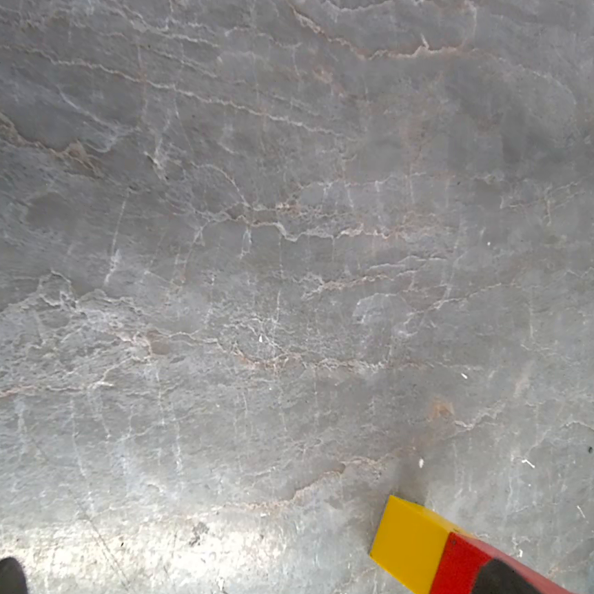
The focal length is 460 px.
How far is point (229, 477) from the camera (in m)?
0.197
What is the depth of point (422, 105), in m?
0.228
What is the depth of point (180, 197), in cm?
17.6
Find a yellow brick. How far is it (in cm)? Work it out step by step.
Position in the image: (415, 530)
Opposite edges: (393, 575), (427, 510)
Span in the image = √((427 - 393)² + (575 - 510)²) = 73 px
Real span ≈ 3.5 cm
Depth = focal length · real span / span in the image = 460 · 3.5 / 73 = 22.1 cm
